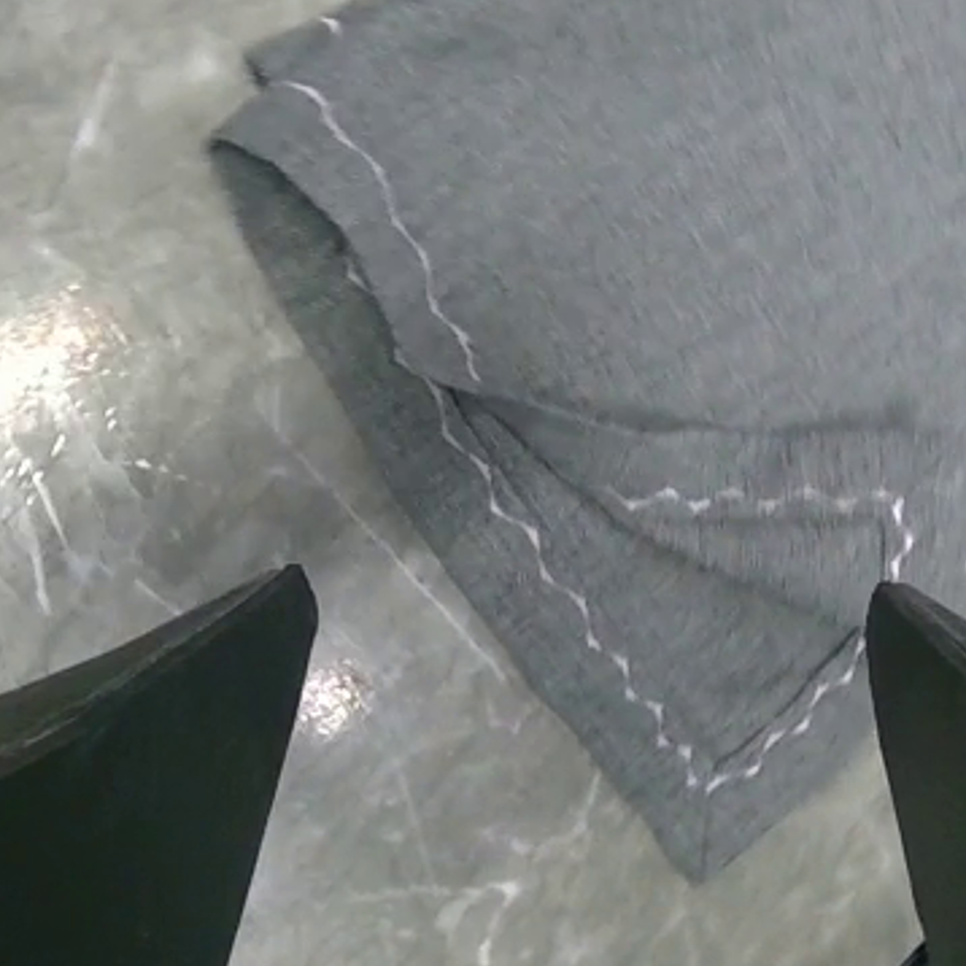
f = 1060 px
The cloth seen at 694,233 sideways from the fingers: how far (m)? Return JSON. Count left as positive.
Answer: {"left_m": -0.023}
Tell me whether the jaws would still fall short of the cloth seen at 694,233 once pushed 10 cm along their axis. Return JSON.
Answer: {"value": true}
